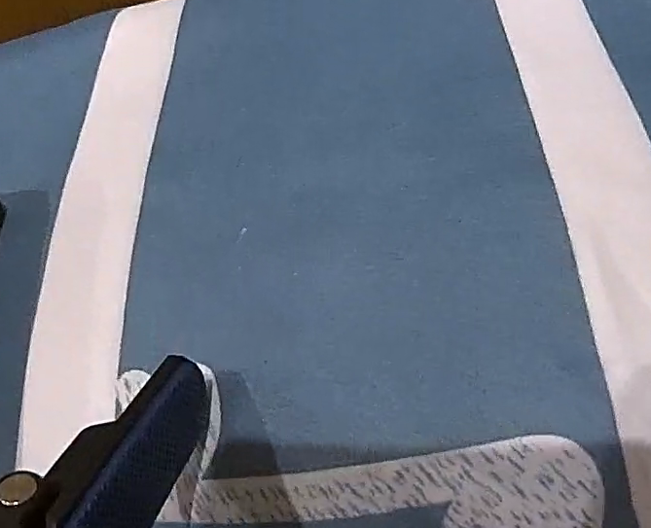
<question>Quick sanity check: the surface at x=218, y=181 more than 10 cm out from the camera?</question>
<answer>Yes</answer>
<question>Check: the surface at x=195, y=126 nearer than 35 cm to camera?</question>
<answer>Yes</answer>
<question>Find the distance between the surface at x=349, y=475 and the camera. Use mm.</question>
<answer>111 mm, roughly.</answer>
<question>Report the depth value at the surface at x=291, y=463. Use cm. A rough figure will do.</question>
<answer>Around 11 cm.</answer>
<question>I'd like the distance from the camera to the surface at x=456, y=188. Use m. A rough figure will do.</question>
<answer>0.14 m, roughly.</answer>
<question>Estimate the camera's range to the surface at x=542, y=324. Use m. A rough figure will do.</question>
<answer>It's 0.12 m away.</answer>
